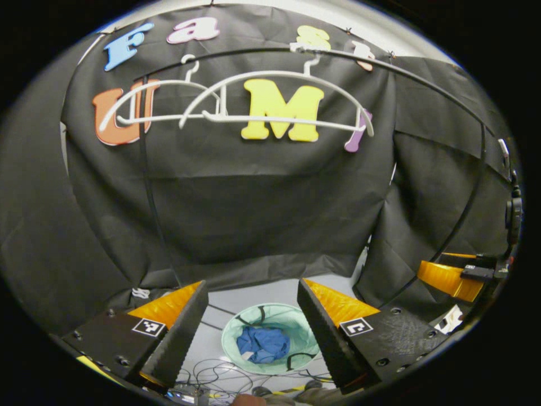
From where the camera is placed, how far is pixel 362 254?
1187 mm

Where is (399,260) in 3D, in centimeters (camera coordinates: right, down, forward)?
(74.6, 36.0, 78.6)

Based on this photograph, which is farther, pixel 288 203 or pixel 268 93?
pixel 288 203

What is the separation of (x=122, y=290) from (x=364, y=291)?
5.246ft

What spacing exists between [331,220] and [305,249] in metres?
0.263

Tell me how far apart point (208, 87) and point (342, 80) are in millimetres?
553

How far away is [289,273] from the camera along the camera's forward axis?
3.745 feet

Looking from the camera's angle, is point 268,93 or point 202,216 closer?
point 268,93

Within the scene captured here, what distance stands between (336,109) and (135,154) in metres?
0.829

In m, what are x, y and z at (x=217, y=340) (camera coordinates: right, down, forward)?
(-0.268, 0.866, 0.680)

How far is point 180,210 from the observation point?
2.197ft

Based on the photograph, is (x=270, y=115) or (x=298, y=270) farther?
(x=298, y=270)

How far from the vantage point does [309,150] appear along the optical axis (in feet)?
2.283

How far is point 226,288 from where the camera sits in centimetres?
105.8

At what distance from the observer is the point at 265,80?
1.644ft

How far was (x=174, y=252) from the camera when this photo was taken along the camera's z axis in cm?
78.0

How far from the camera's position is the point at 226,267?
966 millimetres
